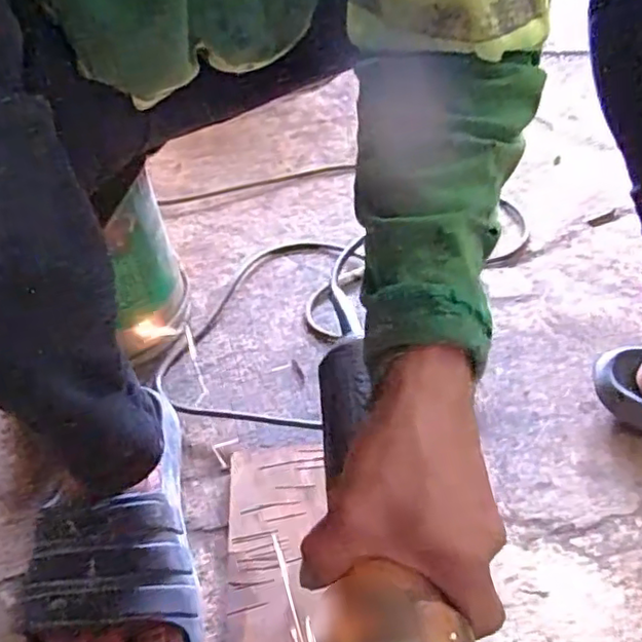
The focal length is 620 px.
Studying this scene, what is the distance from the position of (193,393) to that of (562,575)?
0.357m

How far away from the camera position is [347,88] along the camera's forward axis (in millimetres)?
1117

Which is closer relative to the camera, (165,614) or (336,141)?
(165,614)

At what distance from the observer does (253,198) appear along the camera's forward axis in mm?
866

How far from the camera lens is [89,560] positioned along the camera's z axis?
395 mm

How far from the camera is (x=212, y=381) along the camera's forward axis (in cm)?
60.1

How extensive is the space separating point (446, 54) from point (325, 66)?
1.417 ft

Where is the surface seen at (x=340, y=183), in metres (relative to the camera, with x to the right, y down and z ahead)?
(0.025, -0.184, 0.891)

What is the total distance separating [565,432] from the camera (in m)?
0.540

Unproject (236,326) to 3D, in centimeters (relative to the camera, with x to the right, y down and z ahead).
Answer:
(-9.1, 0.8, 66.5)

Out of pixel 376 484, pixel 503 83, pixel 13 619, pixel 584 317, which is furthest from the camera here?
pixel 584 317

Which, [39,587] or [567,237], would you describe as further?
[567,237]

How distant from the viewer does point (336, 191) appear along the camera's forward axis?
2.881ft

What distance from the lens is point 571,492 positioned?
48.7cm

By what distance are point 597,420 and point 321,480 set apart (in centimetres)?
25.8

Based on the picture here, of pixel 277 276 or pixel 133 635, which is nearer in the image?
pixel 133 635

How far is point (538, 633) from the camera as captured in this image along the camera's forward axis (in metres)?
0.403

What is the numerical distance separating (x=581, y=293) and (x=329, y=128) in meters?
0.509

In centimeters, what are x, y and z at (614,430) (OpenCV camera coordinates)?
(26.0, 9.9, 54.7)

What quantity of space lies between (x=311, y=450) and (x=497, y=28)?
337 millimetres

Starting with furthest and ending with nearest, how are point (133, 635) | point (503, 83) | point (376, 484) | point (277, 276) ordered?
point (277, 276)
point (133, 635)
point (503, 83)
point (376, 484)

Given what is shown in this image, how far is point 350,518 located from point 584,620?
24.1 centimetres

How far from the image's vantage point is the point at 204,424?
563mm
